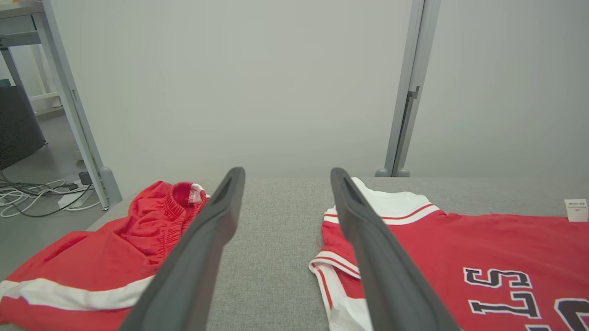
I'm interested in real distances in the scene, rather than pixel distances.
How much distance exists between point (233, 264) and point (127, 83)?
67.3 centimetres

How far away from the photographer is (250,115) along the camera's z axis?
0.680 m

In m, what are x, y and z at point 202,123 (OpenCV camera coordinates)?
(-0.287, -0.113, 0.694)

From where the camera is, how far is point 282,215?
333mm

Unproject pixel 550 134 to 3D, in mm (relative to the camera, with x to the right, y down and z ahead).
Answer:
(796, -82, 670)

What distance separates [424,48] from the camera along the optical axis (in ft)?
1.940

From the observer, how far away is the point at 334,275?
0.232m

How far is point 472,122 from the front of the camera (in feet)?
2.190

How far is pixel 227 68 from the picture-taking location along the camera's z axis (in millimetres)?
624

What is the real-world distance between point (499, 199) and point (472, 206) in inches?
2.50

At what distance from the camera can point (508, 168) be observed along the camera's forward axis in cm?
72.7

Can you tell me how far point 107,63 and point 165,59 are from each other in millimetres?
177

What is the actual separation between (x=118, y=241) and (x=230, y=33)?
554 mm

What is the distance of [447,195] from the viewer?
0.377 meters

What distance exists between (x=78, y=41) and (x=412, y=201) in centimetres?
91.6

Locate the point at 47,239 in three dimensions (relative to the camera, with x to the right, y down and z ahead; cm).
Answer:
(-95.1, 30.5, 80.6)

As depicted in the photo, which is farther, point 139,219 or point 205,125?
point 205,125

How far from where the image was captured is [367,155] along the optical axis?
724 millimetres

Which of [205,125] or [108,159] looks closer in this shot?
[205,125]

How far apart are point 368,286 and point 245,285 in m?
0.204

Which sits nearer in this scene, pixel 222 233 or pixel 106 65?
pixel 222 233

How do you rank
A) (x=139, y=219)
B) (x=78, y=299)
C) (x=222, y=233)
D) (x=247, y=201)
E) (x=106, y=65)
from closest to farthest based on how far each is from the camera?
(x=222, y=233) < (x=78, y=299) < (x=139, y=219) < (x=247, y=201) < (x=106, y=65)

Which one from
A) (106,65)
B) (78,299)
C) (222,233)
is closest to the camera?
(222,233)
